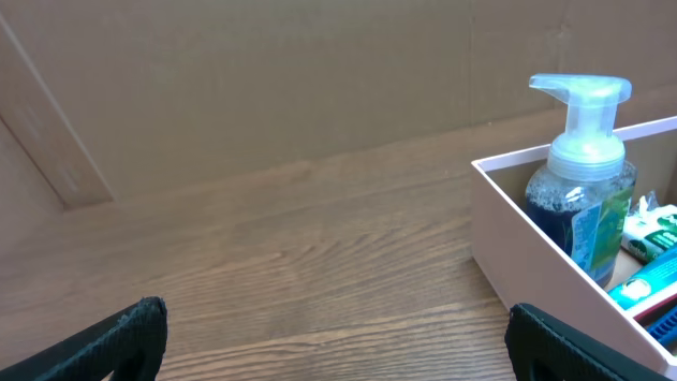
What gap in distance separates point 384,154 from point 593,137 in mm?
371

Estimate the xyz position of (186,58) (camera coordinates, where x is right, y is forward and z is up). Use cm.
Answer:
(-23.0, 52.4, 19.9)

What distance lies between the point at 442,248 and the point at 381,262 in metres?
0.064

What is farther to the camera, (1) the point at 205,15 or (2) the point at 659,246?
(1) the point at 205,15

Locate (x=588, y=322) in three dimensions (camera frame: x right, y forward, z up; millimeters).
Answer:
(127, 175, -67)

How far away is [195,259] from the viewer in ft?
1.413

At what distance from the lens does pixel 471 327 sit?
0.891 ft

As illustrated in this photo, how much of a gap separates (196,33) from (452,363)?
0.526 metres

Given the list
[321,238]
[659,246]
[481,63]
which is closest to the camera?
[659,246]

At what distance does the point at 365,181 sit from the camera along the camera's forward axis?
51.1 centimetres

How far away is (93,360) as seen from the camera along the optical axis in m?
0.068

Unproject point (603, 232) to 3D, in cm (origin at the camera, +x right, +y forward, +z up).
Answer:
(18.2, 23.7, -2.9)

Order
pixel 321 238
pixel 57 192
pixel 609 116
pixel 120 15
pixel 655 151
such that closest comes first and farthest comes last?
pixel 609 116, pixel 655 151, pixel 321 238, pixel 120 15, pixel 57 192

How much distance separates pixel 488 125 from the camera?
0.594m

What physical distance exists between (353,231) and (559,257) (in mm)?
248

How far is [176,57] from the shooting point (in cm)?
52.2

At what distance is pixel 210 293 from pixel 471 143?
0.430m

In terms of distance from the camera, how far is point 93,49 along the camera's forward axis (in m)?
0.511

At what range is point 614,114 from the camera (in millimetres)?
210

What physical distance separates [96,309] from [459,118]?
23.04 inches

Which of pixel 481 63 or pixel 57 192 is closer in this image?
pixel 481 63

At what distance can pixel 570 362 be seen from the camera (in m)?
0.070
